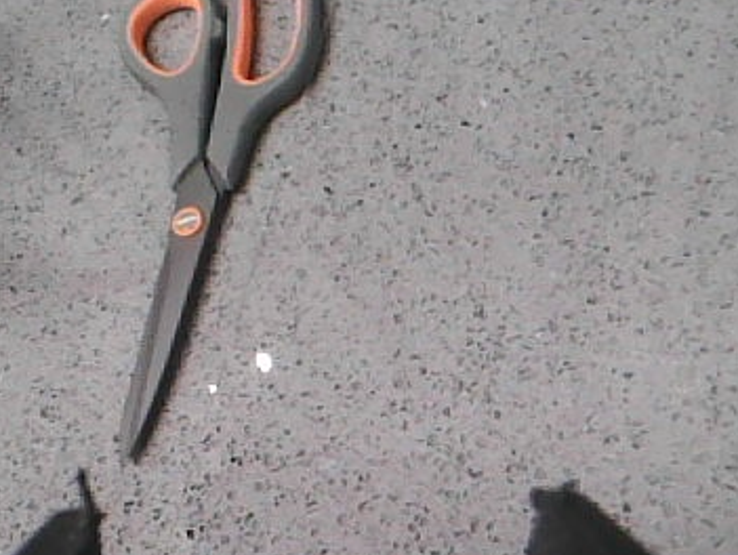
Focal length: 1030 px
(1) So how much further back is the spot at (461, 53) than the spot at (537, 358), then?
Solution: About 2.3 inches
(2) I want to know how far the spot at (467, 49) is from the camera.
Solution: About 13.9 inches
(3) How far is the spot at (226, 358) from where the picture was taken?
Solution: About 12.6 inches
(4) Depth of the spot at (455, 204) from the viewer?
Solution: About 12.8 inches
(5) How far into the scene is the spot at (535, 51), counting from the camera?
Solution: About 13.6 inches
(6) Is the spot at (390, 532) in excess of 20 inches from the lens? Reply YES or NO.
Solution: NO
